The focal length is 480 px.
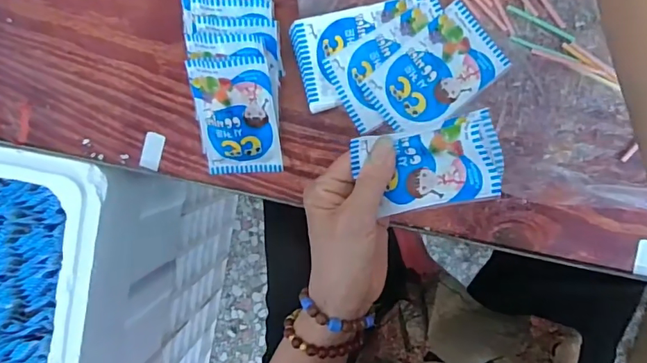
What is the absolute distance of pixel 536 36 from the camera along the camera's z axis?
1.311 feet

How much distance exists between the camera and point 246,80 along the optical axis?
382 mm

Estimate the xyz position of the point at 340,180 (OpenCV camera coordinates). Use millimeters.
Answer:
(12, -1, 340)

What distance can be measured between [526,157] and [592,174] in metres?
0.054

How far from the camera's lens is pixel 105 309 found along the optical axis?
0.468 metres

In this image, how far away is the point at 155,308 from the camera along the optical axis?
60.9 centimetres

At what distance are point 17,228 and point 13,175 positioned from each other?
0.175 m

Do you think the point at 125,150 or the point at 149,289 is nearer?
the point at 125,150

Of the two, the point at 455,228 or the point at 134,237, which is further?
the point at 134,237

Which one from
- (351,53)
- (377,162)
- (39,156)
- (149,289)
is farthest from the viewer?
(149,289)

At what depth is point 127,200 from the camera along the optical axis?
472mm

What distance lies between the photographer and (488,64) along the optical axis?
0.382 metres

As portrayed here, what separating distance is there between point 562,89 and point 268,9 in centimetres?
25.2

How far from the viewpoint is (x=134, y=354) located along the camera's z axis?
1.857 feet

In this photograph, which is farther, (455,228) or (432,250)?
(432,250)

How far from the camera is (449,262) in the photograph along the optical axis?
1056 mm

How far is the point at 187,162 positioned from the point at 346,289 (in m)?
0.197

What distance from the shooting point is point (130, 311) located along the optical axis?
53.4cm

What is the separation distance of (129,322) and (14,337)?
0.147 metres

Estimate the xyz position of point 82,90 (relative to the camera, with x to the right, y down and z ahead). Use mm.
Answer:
(-217, -82, 433)

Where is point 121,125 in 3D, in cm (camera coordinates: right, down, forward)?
(-18.2, -5.1, 43.4)

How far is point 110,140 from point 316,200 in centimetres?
21.6

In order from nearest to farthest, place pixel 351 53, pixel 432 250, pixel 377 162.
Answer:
1. pixel 377 162
2. pixel 351 53
3. pixel 432 250
